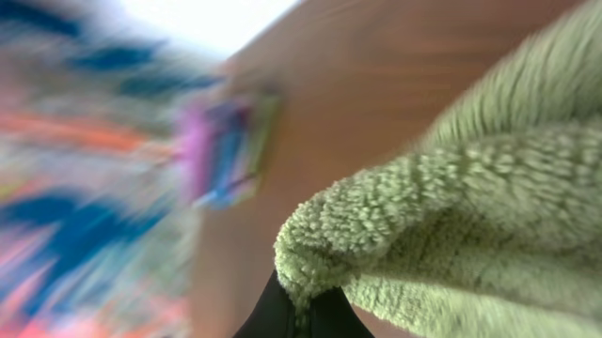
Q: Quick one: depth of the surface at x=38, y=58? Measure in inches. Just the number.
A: 34.9
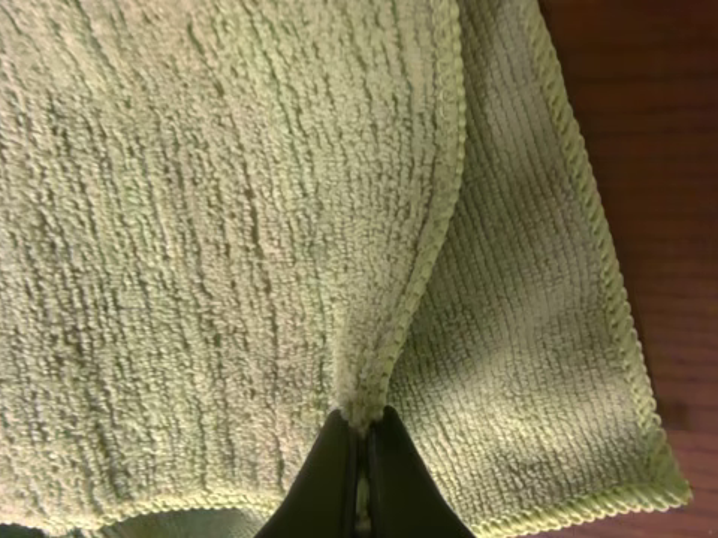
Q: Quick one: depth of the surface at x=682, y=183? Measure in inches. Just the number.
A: 3.7
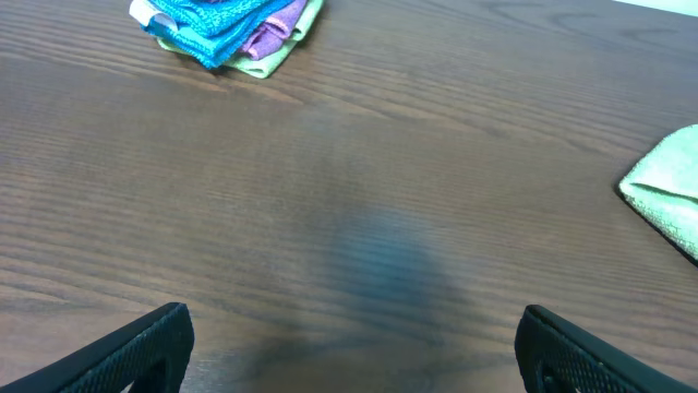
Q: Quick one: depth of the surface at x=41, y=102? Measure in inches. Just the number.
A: 10.0
